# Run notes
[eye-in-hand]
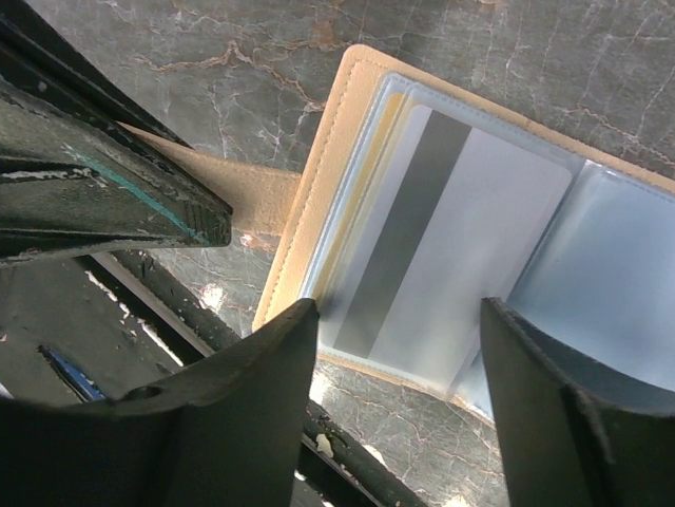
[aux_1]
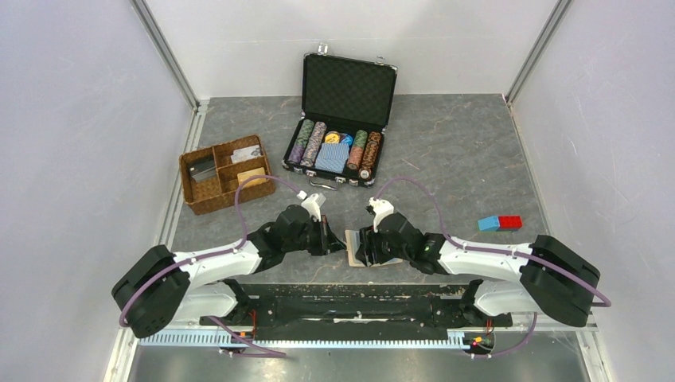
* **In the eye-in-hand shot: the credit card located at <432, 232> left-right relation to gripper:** right
